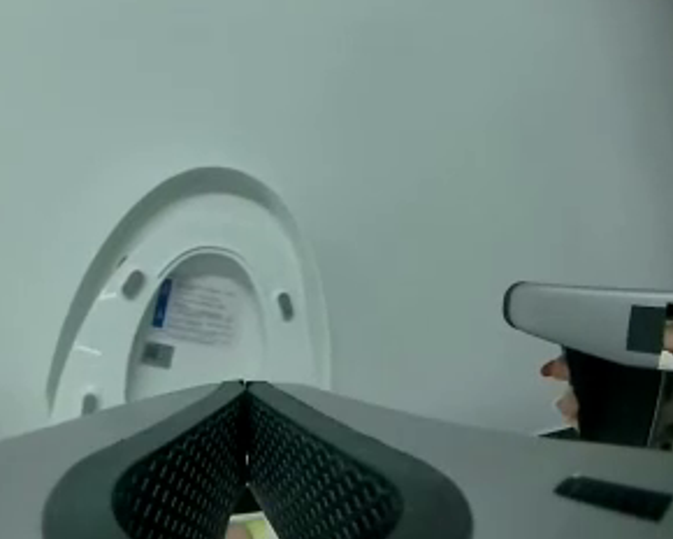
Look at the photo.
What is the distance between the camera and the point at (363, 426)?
About 86 mm from the camera.

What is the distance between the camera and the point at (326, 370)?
About 566 mm from the camera.

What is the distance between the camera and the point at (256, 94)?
About 544 mm from the camera.

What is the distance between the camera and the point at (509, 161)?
About 789 mm from the camera.

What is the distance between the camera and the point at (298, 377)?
About 605 mm from the camera.

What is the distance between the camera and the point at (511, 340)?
About 957 mm from the camera.

